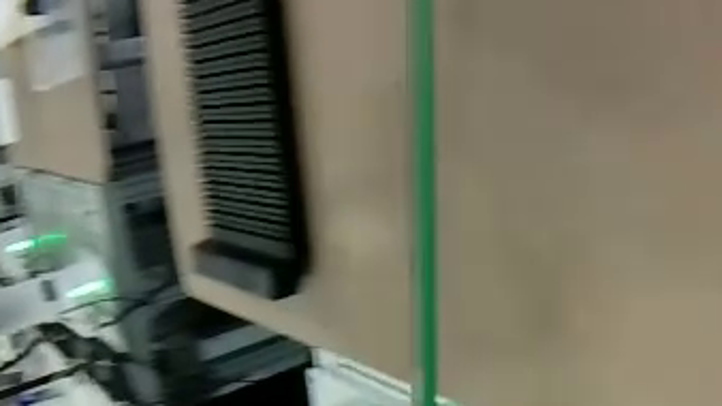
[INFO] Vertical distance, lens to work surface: 36 centimetres
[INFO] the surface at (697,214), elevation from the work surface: 0 centimetres
